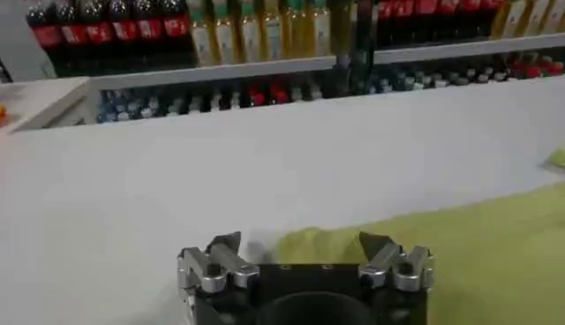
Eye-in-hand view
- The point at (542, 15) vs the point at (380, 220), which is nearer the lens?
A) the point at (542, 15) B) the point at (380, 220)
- B) the point at (380, 220)
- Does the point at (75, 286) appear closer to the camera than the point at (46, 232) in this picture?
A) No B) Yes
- B) Yes
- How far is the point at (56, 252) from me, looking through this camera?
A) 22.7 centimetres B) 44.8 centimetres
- A) 22.7 centimetres
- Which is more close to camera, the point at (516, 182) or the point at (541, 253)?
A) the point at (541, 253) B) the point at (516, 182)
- A) the point at (541, 253)
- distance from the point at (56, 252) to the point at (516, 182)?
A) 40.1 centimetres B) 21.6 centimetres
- A) 40.1 centimetres
